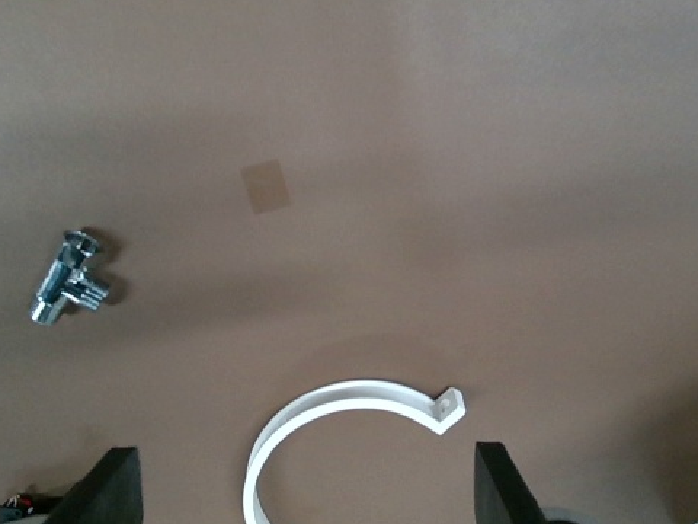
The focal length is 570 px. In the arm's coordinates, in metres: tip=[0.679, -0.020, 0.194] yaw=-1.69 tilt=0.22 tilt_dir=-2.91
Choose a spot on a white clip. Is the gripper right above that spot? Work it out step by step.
White clip: at (365, 395)
Going straight down, the gripper lands at: (304, 246)
Gap right in the image ≈ 0.036 m
Gap up in the image ≈ -0.101 m
Image right, in the arm's axes = (cos(yaw), sin(yaw)) = (cos(-1.69), sin(-1.69)) = (-0.119, -0.993)
Image up, in the arm's axes = (-sin(yaw), cos(yaw)) = (0.993, -0.119)
Move = gap right · image right + gap up · image up = 0.036 · (-0.119, -0.993) + (-0.101) · (0.993, -0.119) = (-0.105, -0.024) m
Goal = tip + move = (0.679, -0.020) + (-0.105, -0.024) = (0.574, -0.044) m
Distance to move = √((-0.105)² + (-0.024)²) = 0.108 m
Lined up (within 0.02 m)? 0.108 ≥ 0.02, so no
